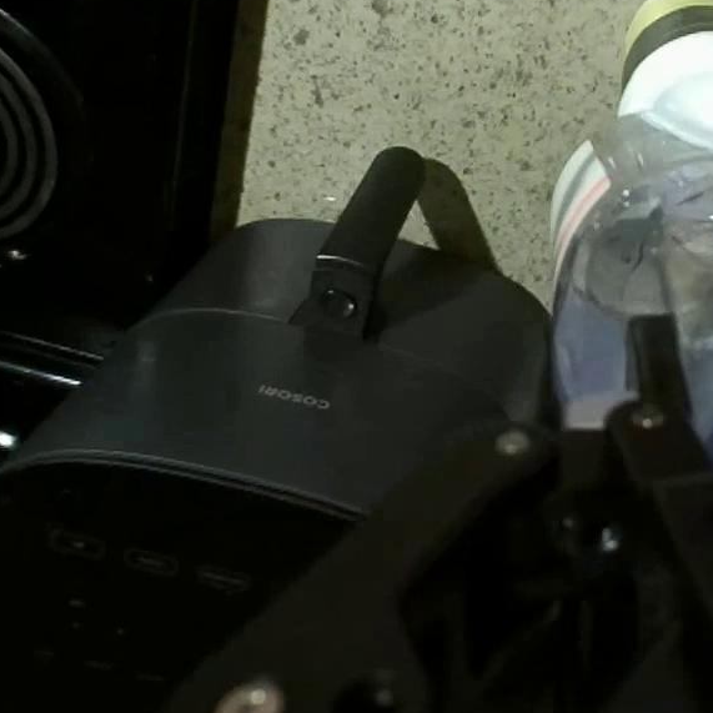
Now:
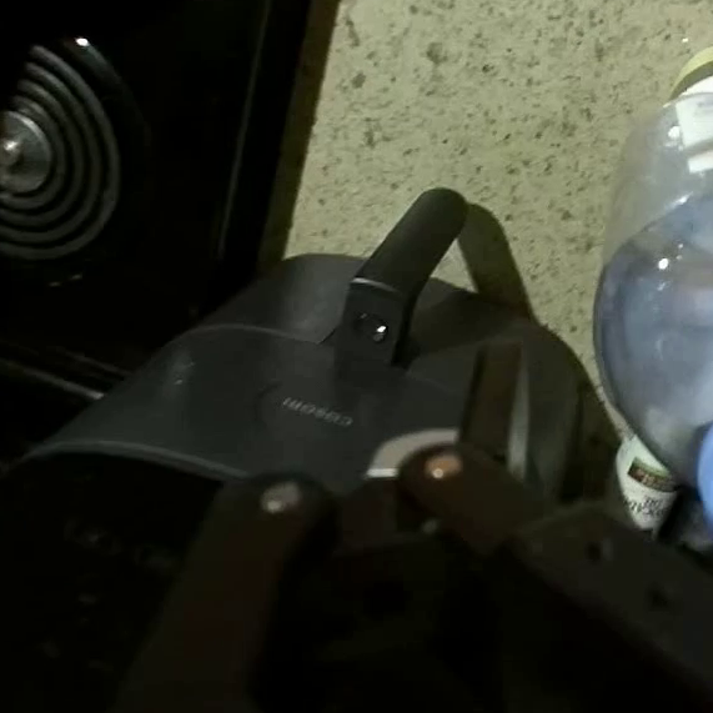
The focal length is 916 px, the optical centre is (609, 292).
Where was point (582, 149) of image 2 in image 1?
[538, 97]
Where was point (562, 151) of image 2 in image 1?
[518, 101]
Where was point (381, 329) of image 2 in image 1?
[350, 305]
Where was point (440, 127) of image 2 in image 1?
[390, 82]
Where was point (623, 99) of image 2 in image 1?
[578, 44]
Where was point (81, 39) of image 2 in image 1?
[0, 9]
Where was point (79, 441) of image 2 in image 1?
[56, 451]
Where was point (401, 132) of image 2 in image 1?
[350, 89]
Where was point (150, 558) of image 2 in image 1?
[144, 557]
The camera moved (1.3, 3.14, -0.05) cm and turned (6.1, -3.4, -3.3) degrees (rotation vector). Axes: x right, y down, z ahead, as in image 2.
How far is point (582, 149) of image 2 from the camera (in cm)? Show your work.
In image 1: (538, 97)
Lens distortion: small
With the camera's turn undone = (538, 97) rotated by (-6.1, 3.4, 3.3) degrees = (602, 195)
Parallax in y = 195 − 149 = 46 px
Pixels from centre = 195 − 292 = -97 px
Depth = (focal length × move down − pixels from centre × move ahead) ÷ parallax = (916 × 3.14 − (-97) × (-0.05)) ÷ 46 = (2876.24 − 4.85) ÷ 46 = 2871.39 ÷ 46 = 62.4 cm
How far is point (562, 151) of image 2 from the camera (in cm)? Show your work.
In image 1: (518, 101)
Lens distortion: small
With the camera's turn undone = (518, 101) rotated by (-6.1, 3.4, 3.3) degrees = (582, 198)
Parallax in y = 198 − 151 = 47 px
Pixels from centre = 198 − 292 = -94 px
Depth = (focal length × move down − pixels from centre × move ahead) ÷ parallax = (916 × 3.14 − (-94) × (-0.05)) ÷ 47 = (2876.24 − 4.7) ÷ 47 = 2871.54 ÷ 47 = 61.1 cm
